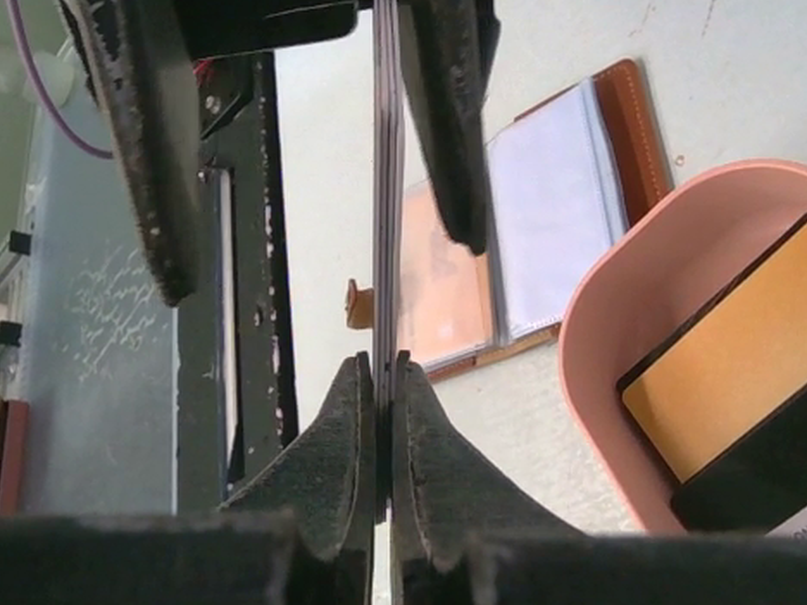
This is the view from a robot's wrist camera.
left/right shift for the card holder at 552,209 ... 6.7cm to the right
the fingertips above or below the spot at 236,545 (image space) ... above
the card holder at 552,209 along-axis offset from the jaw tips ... 13.7cm
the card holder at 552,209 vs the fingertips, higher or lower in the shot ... higher
